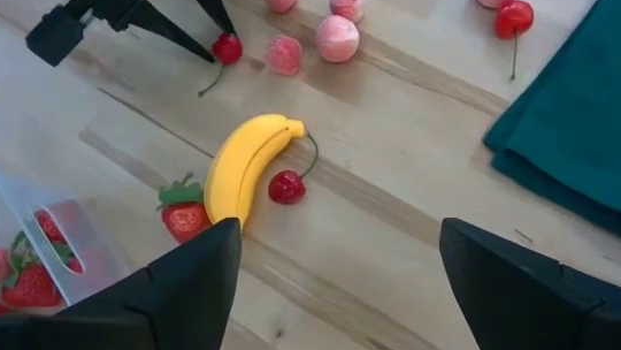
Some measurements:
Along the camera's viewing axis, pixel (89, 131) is 31.7cm out.
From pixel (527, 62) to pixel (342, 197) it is 16.6cm.
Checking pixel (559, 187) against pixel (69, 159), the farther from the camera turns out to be pixel (69, 159).
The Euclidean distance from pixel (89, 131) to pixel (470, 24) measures 32.0cm.
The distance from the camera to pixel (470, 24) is 28.0cm.
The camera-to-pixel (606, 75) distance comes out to 24.6cm.
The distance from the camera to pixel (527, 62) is 26.7cm.
